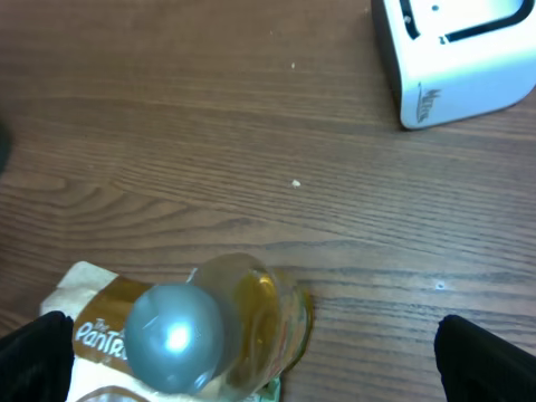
Question: If this photo were flipped left to right, would the bottle located at 266,312 appear to the left or right of the silver cap located at 176,334?
Answer: left

Question: If the two objects were slid sideways until they lined up along the camera's line of sight, which would block the other from view, the bottle located at 266,312 or the silver cap located at 176,334?
Answer: the silver cap

Question: To crop the silver cap located at 176,334 out of this picture while leaving the bottle located at 266,312 in, which edge, left or right, should the crop come from?
Answer: left

Question: Which would a lidar pulse from the camera bounce back from later: the silver cap located at 176,334 or the bottle located at 266,312?
Answer: the bottle

